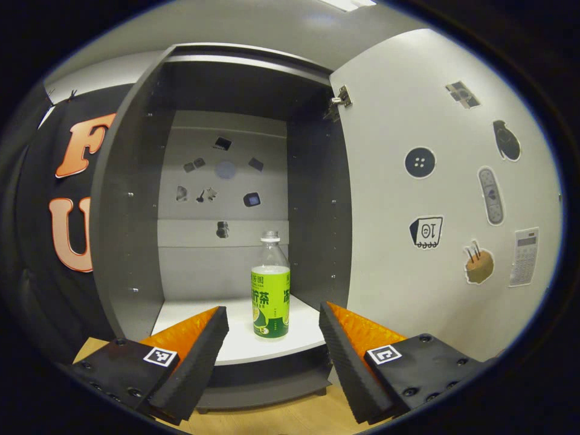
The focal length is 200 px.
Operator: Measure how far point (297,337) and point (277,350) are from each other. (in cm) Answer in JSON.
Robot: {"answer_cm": 5.4}
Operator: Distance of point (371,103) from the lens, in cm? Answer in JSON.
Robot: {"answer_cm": 25.3}
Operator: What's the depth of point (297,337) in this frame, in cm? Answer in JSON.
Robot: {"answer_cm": 27.1}
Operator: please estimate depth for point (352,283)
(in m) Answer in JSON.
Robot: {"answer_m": 0.296}
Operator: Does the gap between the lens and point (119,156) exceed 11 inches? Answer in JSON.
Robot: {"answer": false}
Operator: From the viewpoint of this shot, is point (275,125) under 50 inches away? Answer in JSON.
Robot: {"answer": true}
